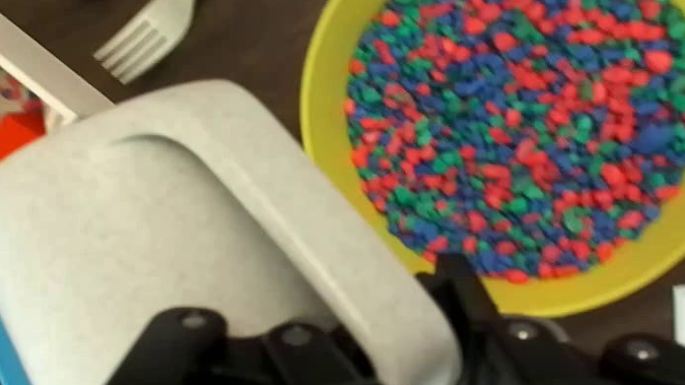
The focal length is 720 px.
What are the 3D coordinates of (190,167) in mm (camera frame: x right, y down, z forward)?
(-34, -6, 161)

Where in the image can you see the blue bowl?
(16, 374)

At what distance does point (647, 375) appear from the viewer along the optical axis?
116 mm

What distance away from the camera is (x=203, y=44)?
37.5 centimetres

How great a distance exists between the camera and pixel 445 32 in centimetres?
33.0

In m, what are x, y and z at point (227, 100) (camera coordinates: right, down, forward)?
(-0.027, -0.022, 0.170)

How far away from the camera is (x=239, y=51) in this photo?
0.373 meters

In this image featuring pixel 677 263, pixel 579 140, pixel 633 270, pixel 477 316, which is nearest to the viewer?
pixel 477 316

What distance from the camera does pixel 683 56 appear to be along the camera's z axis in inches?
12.08

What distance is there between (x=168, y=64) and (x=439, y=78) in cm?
14.3

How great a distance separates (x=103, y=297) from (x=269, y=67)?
0.242 m

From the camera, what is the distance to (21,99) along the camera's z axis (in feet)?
1.167

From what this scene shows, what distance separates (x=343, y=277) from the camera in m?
0.140

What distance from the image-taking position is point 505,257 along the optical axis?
320mm

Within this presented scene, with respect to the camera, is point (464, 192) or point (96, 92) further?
point (96, 92)

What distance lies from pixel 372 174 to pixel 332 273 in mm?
192

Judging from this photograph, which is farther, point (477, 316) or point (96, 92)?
point (96, 92)

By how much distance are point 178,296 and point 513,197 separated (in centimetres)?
21.0
